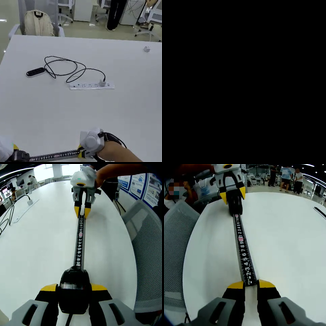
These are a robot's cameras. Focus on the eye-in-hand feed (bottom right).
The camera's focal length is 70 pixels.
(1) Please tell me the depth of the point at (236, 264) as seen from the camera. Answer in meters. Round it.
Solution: About 0.15 m.
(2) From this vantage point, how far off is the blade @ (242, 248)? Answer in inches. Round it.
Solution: I'd estimate 6 in.
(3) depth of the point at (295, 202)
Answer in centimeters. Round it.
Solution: 29 cm.
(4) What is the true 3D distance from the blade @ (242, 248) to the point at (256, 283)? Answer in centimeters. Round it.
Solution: ~7 cm
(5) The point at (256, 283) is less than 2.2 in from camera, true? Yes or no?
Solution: no
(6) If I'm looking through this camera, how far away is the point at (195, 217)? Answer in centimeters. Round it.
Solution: 29 cm.
